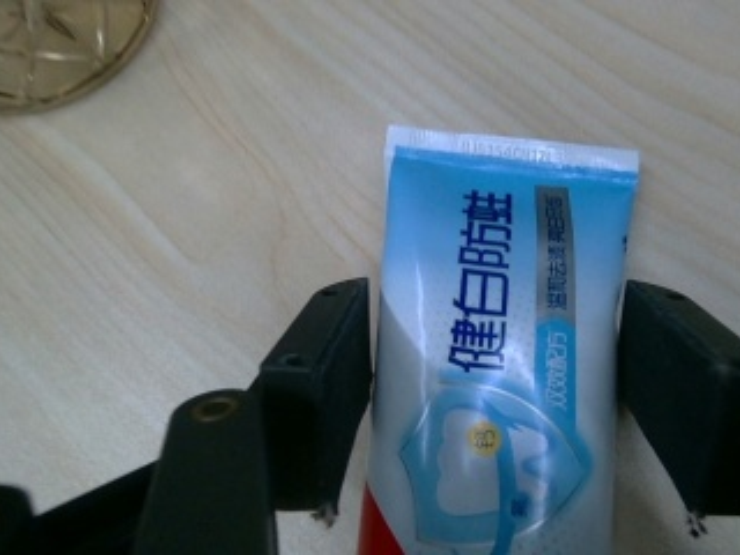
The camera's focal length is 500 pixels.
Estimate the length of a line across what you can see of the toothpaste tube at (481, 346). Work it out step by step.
Physical span ≈ 4.0 cm
Edge pixels: (380, 340), (613, 356)
Span in the image = sqrt((613 - 380)^2 + (356 - 340)^2) = 234 px
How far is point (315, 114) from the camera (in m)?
0.133
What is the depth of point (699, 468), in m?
0.068
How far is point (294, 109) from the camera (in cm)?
13.3
